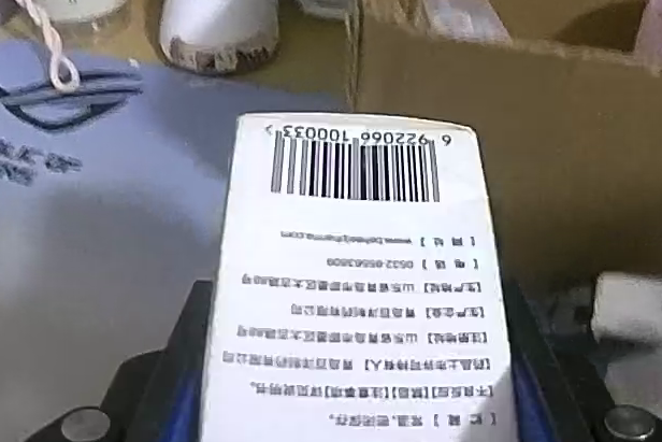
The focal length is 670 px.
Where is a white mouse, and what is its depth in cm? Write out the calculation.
Location: (218, 13)
Edge pixels: (162, 9), (277, 9)
Span in the image = 277 - 162 = 115 px
Actual span: about 6.0 cm
Depth = focal length * actual span / span in the image = 670 * 6.0 / 115 = 35.0 cm
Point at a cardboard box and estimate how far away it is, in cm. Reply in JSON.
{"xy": [624, 164], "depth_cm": 17.7}
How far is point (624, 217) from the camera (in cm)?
19.1
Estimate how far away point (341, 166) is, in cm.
11.6
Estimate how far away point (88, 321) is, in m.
0.206
